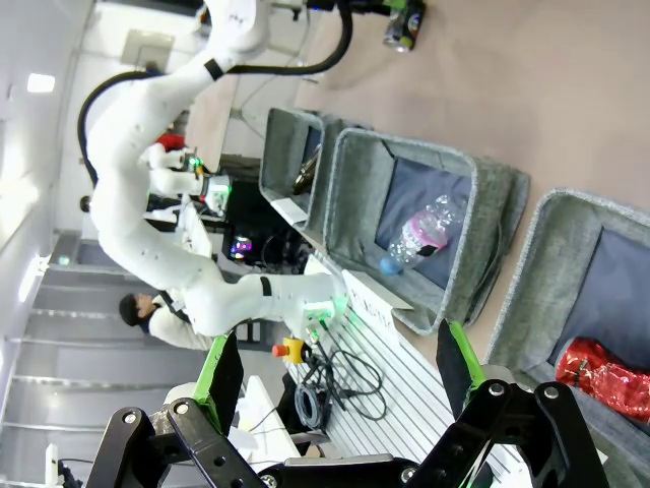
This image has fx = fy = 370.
Depth-wise, the basket seen at [539, 263] or the spot at [355, 266]: which comes first? the basket seen at [539, 263]
Depth-wise, the spot at [85, 388] or the spot at [72, 162]: which comes first? the spot at [85, 388]
Depth-wise, the spot at [239, 110] or the red can seen at [604, 375]: which comes first? the red can seen at [604, 375]
Depth-wise, the spot at [22, 189] or the spot at [612, 188]: which comes first? the spot at [612, 188]
How far would I have to move to get from the basket seen at [539, 263] to the red can seen at [604, 375] in a straight line? roughly 5.3 in
34 in: is the spot at [343, 178] farther than that from the camera? no
What is the Euclidean distance between the spot at [72, 162] and the spot at [343, 178]? roughly 226.1 in
how far is the spot at [612, 188] from the spot at [85, 388] in real life roughly 144.8 in
